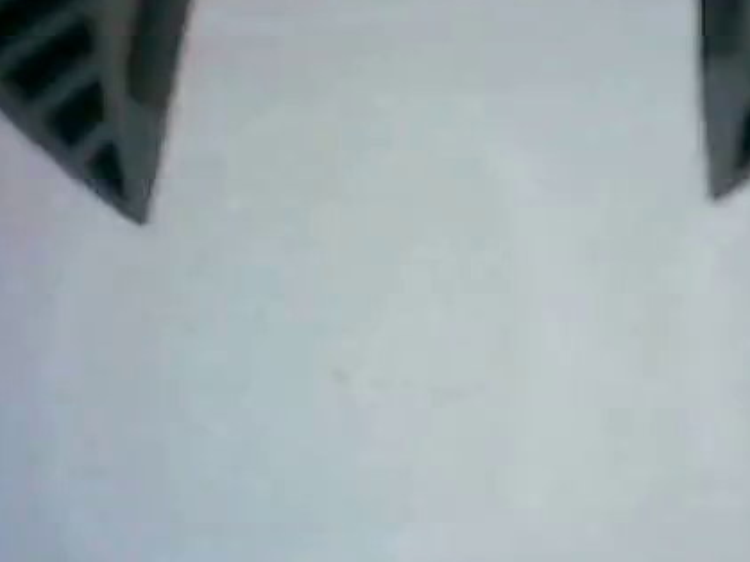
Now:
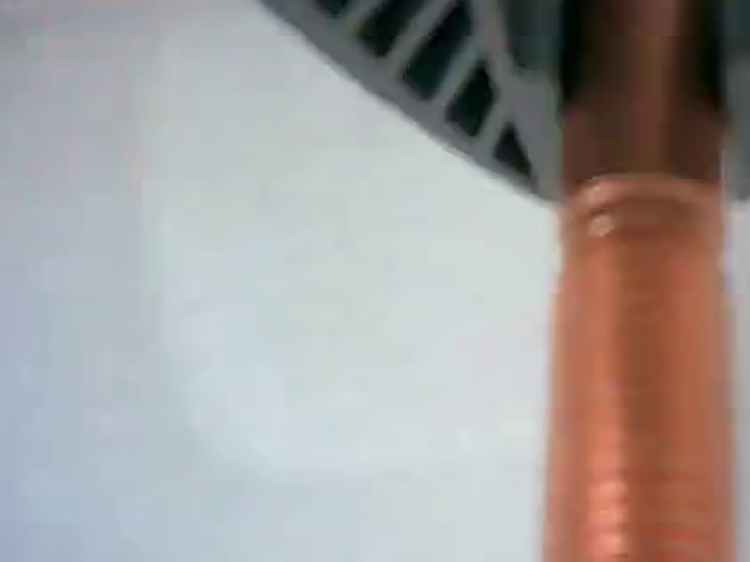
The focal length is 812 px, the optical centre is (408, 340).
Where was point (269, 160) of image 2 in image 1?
[619, 435]
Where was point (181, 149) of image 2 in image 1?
[569, 422]
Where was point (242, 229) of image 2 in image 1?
[579, 472]
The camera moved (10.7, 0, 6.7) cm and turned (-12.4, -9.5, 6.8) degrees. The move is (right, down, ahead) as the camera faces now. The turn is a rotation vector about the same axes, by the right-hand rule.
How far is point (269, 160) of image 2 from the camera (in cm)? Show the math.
In image 1: (619, 435)
Lens distortion: small
Corrected for the turn = (619, 435) rotated by (12.4, 9.5, -6.8) degrees = (771, 223)
Parallax in x = 771 - 269 = 502 px
Pixels from centre = 771 - 408 = 363 px
Depth = (focal length * move right - pixels from centre * move ahead) / parallax = (812 * 10.7 - 363 * 6.7) / 502 = (8688.4 - 2432.1) / 502 = 6256.3 / 502 = 12.5 cm
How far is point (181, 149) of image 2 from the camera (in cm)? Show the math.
In image 1: (569, 422)
Lens distortion: small
Corrected for the turn = (569, 422) rotated by (12.4, 9.5, -6.8) degrees = (715, 216)
Parallax in x = 715 - 181 = 534 px
Pixels from centre = 715 - 408 = 307 px
Depth = (focal length * move right - pixels from centre * move ahead) / parallax = (812 * 10.7 - 307 * 6.7) / 534 = (8688.4 - 2056.9) / 534 = 6631.5 / 534 = 12.4 cm
